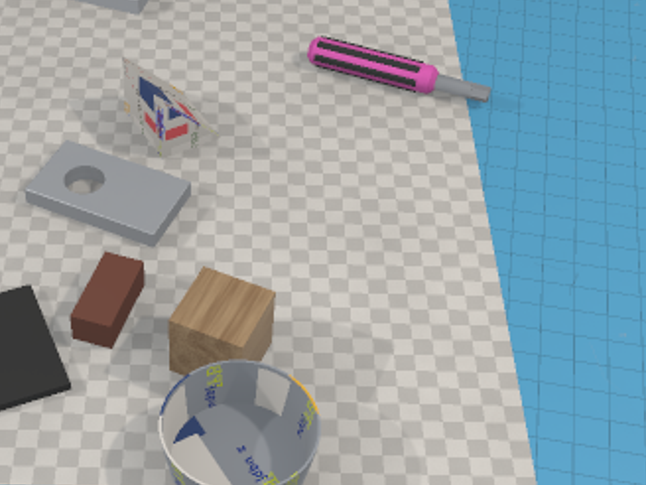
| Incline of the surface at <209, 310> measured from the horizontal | 0° |
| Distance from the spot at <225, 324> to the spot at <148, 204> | 11 centimeters |
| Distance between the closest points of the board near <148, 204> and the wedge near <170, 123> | 2 centimeters |
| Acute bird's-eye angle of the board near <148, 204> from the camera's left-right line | 22° |
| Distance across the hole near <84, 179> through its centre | 2 centimeters |
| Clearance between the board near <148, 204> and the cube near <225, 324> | 5 centimeters |
